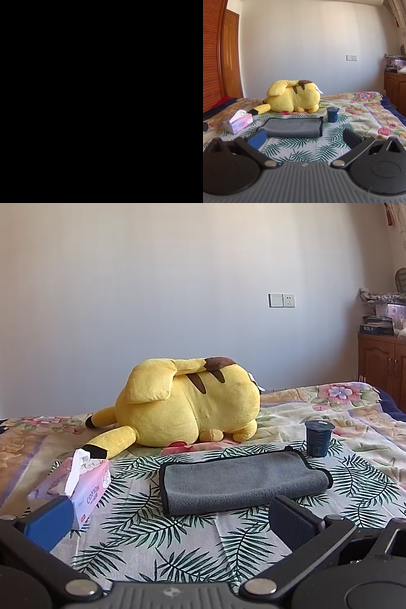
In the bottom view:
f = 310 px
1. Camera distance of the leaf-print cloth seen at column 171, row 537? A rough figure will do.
16 in
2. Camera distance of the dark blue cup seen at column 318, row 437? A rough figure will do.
24 in
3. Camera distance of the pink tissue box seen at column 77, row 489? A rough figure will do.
17 in
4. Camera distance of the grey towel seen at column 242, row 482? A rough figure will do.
21 in
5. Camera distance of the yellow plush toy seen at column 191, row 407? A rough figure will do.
31 in
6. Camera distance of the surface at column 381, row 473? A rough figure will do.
21 in
